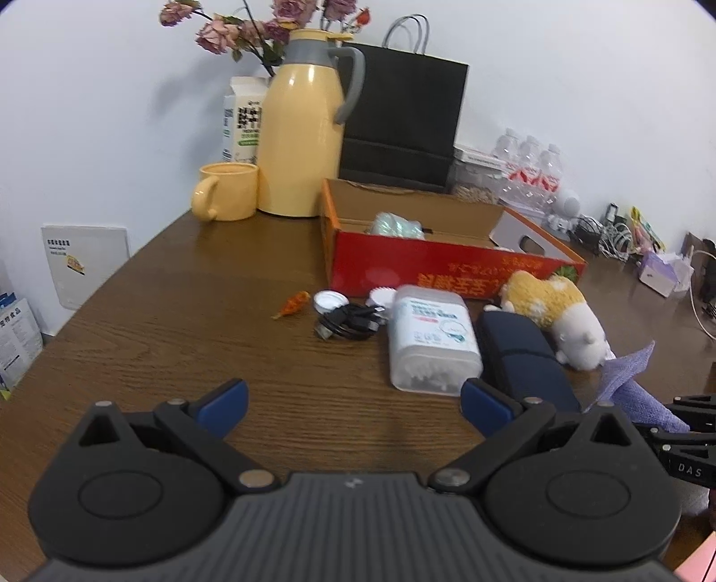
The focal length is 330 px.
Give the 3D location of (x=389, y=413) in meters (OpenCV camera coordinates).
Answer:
(0.024, 0.080, 0.222)

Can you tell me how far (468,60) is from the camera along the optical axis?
0.593 m

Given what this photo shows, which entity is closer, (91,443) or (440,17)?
(91,443)

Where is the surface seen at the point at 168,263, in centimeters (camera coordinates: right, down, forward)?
(-22.4, -4.3, 35.4)

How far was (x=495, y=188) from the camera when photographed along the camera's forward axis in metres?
0.633

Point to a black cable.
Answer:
(349, 320)

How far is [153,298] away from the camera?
0.292 meters

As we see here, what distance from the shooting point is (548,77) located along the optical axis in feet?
1.944

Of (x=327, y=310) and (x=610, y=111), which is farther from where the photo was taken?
(x=610, y=111)

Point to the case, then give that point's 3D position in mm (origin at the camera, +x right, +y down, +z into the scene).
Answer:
(523, 353), at (140, 46, 250)

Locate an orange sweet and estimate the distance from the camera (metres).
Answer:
(293,304), 0.298 metres

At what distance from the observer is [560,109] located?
63.5 cm

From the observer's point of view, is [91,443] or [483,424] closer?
[91,443]

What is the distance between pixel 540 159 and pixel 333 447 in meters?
0.819

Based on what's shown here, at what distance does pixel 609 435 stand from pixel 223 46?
0.634 meters

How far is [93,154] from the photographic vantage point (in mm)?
661

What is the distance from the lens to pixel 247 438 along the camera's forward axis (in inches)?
7.39

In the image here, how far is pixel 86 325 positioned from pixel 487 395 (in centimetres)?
32.7

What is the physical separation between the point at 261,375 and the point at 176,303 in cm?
13.0

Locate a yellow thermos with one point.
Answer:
(304, 130)

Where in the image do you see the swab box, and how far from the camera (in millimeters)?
[429,335], 233 millimeters

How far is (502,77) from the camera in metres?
0.608
